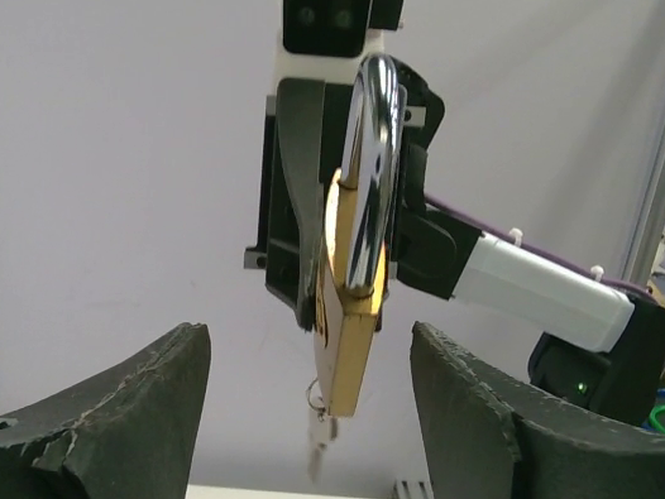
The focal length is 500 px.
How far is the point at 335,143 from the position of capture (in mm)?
243

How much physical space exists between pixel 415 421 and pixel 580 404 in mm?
417

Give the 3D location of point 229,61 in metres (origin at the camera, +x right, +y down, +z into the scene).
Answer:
(-0.140, -0.254, 0.675)

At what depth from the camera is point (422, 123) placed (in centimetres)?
33.3

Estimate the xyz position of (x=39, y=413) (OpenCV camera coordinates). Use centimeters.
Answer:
(-4.7, 2.6, 7.5)

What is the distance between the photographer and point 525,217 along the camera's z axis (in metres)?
0.737

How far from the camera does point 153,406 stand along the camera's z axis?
0.096 meters

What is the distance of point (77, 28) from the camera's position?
0.657 m

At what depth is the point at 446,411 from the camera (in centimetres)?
10.8

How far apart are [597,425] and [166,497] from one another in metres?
0.086

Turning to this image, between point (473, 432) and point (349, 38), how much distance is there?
0.683 feet

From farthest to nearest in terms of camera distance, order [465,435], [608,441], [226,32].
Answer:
[226,32]
[465,435]
[608,441]

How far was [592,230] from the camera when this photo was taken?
0.745m

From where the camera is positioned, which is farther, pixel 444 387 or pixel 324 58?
pixel 324 58

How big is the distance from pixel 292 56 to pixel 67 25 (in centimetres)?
56.2

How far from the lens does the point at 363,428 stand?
81.6 cm

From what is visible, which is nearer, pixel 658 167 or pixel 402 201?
pixel 402 201
